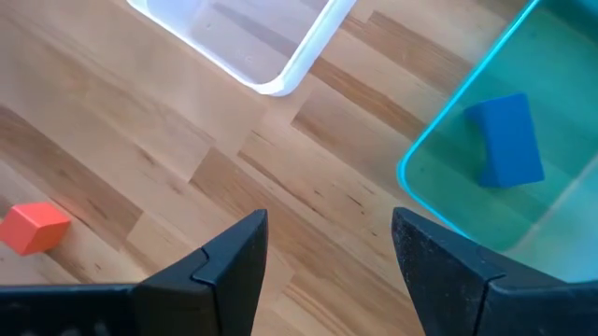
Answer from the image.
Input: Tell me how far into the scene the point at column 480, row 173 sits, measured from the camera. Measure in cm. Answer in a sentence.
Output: From the viewpoint of this photo, the point at column 480, row 173 is 23.6 centimeters away.
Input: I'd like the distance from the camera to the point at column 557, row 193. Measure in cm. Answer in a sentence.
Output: The camera sees the point at column 557, row 193 at a depth of 23.1 centimeters.
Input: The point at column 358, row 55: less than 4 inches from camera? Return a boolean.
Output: false
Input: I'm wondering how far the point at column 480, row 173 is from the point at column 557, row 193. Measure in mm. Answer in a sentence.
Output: The direct distance between the point at column 557, row 193 and the point at column 480, row 173 works out to 59 millimeters.
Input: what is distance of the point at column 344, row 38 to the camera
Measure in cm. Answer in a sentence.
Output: Looking through the camera, the point at column 344, row 38 is about 24.8 centimeters away.
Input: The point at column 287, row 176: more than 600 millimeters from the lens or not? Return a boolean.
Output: false
